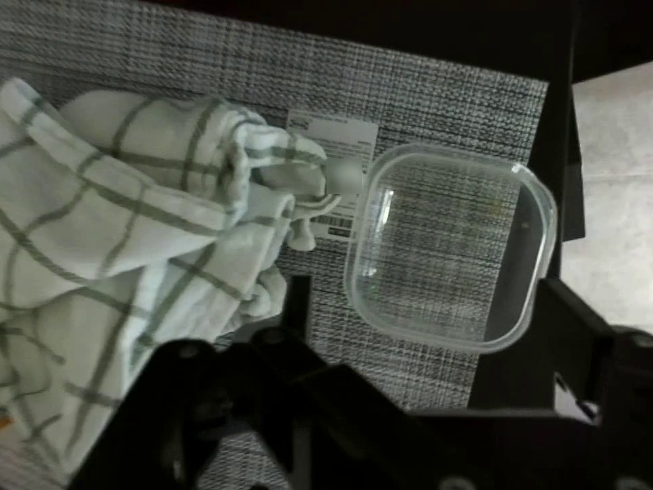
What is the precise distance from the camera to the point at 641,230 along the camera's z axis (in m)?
0.957

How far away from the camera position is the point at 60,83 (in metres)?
0.247

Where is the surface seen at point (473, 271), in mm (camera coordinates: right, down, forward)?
(76, 14, 258)

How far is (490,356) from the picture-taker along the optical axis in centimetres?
26.6

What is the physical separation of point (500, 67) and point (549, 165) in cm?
5.4

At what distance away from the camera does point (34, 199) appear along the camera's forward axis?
20.5 cm

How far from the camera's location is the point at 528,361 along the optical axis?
10.45 inches

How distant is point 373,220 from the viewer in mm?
255

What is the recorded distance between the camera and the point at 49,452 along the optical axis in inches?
8.10

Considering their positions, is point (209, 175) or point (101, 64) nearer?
point (209, 175)

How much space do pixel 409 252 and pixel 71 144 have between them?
0.537 feet

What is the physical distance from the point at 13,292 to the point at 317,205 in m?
0.135

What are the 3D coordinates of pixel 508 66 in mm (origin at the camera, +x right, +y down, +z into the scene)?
(87, -86, 239)

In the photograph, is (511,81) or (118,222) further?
(511,81)

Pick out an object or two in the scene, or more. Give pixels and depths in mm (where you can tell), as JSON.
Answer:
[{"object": "checked towel", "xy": [114, 204], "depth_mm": 199}, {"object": "clear bowl", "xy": [393, 265]}]

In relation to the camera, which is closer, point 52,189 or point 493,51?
point 52,189

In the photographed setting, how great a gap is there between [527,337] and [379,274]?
3.36 inches

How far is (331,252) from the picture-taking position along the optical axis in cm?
25.9
